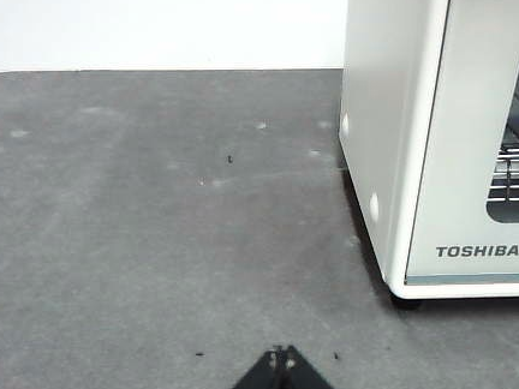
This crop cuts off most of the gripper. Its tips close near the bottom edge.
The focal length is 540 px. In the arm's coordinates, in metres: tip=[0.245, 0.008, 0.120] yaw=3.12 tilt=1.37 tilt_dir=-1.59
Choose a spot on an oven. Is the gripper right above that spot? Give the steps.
Oven: at (497, 132)
Spot straight below the gripper: below the image
Offset right in the image ≈ 0.089 m
Offset up in the image ≈ 0.135 m
Image right, in the arm's axes = (cos(yaw), sin(yaw)) = (cos(3.12), sin(3.12)) = (-1.000, 0.022)
Image up, in the arm's axes = (-sin(yaw), cos(yaw)) = (-0.022, -1.000)
Move = offset right × image right + offset up × image up = 0.089 × (-1.000, 0.022) + 0.135 × (-0.022, -1.000) = (-0.092, -0.133) m
New position = tip + move = (0.245, 0.008) + (-0.092, -0.133) = (0.153, -0.125) m
Distance to move = √((-0.092)² + (-0.133)²) = 0.162 m
Lined up (within 0.02 m)? 0.162 ≥ 0.02, so no
